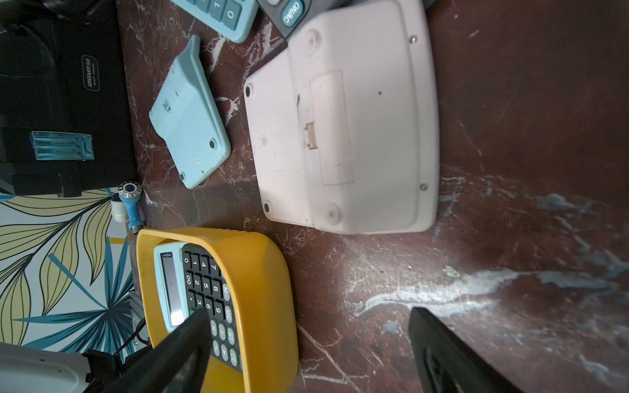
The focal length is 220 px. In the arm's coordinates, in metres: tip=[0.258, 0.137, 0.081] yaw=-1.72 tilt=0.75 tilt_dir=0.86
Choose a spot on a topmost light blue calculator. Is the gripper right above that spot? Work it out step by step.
Topmost light blue calculator: pixel (228, 15)
Going straight down, the gripper lands at: (377, 263)
Offset right in the image ≈ -0.132 m
Offset up in the image ≈ 0.188 m
Image right, in the arm's axes = (cos(yaw), sin(yaw)) = (cos(-1.72), sin(-1.72)) = (-0.149, -0.989)
Image up, in the arm's axes = (-sin(yaw), cos(yaw)) = (0.989, -0.149)
Move = offset right × image right + offset up × image up = -0.132 × (-0.149, -0.989) + 0.188 × (0.989, -0.149) = (0.206, 0.103) m
Target = tip + move = (0.258, 0.137) + (0.206, 0.103) = (0.464, 0.240) m
Distance to move = √(0.206² + 0.103²) = 0.230 m
Lined up (within 0.02 m)? 0.230 ≥ 0.02, so no
